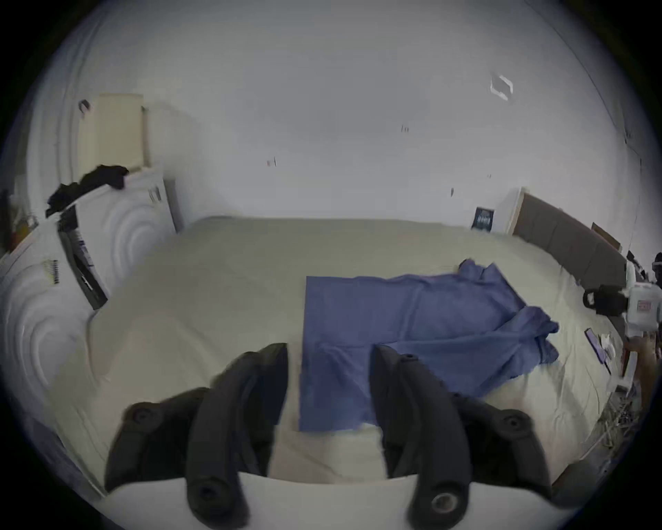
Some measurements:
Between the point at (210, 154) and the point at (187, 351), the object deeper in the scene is the point at (210, 154).
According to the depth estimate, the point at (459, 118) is 68.8 cm from the camera.
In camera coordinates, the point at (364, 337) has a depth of 34.5 cm.
